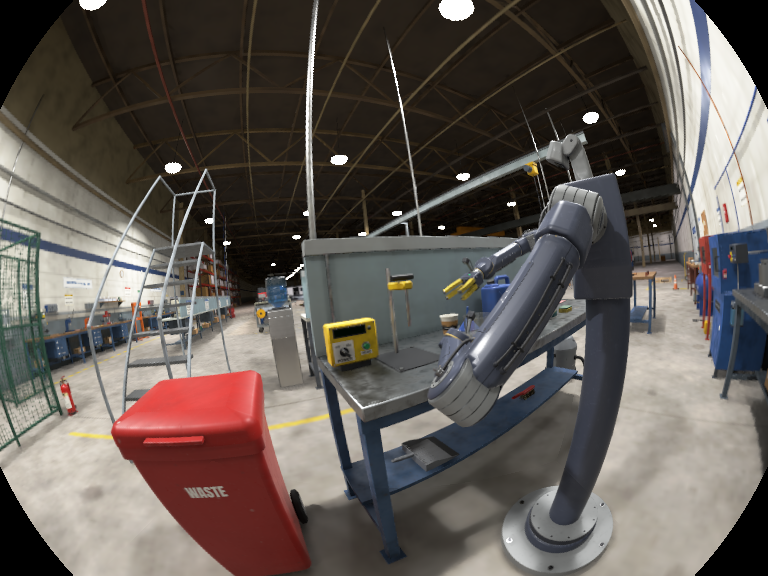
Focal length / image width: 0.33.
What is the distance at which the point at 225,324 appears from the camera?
10.622m

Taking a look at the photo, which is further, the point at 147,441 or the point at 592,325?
the point at 592,325

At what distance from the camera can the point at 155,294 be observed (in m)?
9.457

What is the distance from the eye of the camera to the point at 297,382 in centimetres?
290.0

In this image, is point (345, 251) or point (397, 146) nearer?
point (345, 251)

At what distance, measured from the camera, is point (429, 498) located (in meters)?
1.022

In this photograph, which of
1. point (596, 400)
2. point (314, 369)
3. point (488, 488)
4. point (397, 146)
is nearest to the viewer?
point (596, 400)

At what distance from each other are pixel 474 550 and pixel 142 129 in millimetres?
13008

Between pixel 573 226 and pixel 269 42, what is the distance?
8.750 m

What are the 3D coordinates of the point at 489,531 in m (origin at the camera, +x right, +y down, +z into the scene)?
(0.478, 1.104, 0.707)

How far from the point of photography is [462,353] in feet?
1.338

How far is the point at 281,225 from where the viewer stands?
25200 millimetres

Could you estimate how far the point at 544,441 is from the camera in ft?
4.109

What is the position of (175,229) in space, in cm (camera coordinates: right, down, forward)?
(-1388.4, -389.5, 1270.7)

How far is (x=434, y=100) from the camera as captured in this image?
8.380 m

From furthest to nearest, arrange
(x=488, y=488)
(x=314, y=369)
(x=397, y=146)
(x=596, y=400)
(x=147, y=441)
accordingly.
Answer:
(x=397, y=146) > (x=314, y=369) > (x=488, y=488) > (x=596, y=400) > (x=147, y=441)

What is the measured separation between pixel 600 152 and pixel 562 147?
64.241 ft

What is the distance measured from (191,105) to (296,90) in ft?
16.144

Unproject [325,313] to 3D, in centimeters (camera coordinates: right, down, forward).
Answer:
(-26.5, 11.6, 113.3)

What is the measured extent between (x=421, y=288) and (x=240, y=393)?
1009 mm

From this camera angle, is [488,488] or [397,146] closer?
[488,488]

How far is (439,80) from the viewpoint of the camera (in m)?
6.800

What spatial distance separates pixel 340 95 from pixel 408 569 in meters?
8.353
